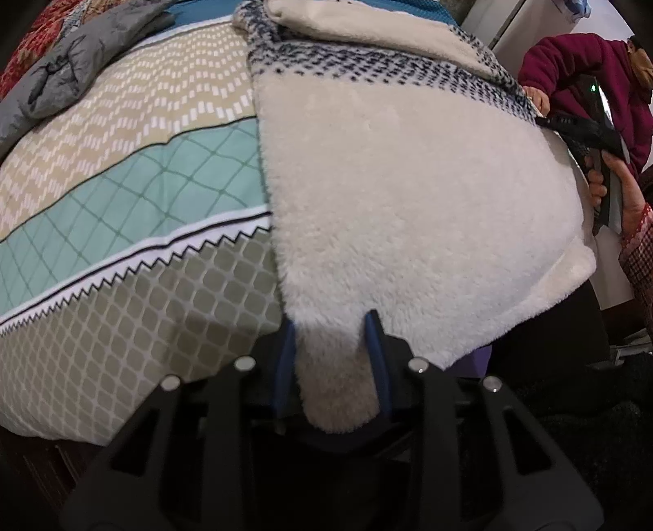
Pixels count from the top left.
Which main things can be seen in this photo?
A bed with patterned bedding, a fluffy cream blanket, a black gripper, and parts of people, one holding a dark device.

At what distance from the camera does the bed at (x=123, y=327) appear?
~3.5 in

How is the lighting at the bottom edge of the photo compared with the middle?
Darker at the bottom edge

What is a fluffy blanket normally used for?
Keeping warm

